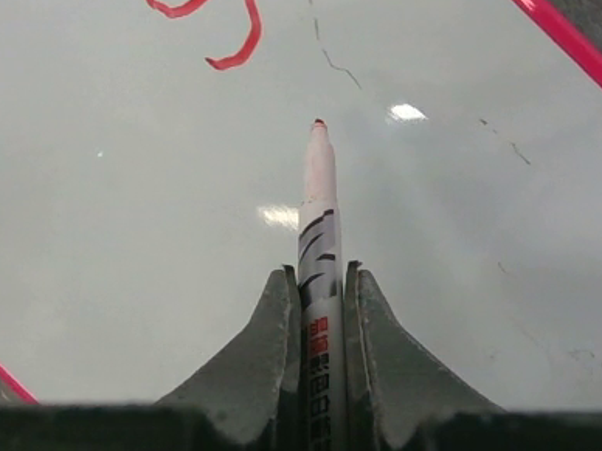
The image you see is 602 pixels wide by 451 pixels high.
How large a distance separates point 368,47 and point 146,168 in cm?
10.0

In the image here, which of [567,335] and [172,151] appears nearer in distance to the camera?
[567,335]

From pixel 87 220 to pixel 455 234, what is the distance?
0.498 feet

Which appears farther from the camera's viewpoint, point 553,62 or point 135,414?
point 553,62

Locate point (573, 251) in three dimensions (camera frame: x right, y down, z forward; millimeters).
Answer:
(79, 8, 191)

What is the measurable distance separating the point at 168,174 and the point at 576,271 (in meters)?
0.144

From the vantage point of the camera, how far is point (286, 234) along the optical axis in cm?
23.4

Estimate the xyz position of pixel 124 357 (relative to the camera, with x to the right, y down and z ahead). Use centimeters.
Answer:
(-7.6, 5.7, 29.9)

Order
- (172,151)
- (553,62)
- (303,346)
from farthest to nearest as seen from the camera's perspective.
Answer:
(172,151) > (553,62) > (303,346)

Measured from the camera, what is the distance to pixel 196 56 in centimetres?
22.1

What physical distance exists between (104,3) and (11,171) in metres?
0.093

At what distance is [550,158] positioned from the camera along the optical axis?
0.603 feet

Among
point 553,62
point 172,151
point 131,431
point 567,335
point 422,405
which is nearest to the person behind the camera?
point 131,431

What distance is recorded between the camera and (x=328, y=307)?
11.5cm

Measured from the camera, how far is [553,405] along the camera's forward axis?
212 millimetres

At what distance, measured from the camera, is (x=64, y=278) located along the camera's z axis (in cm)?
29.7

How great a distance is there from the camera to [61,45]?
24.3cm

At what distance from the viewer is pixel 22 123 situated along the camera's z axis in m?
0.267

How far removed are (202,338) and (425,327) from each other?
9.6cm

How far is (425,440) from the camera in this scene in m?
0.034

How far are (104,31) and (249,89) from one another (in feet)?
0.189

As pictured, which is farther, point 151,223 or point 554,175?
point 151,223

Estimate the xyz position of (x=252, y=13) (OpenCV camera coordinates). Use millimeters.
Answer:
(-15, -65, 206)
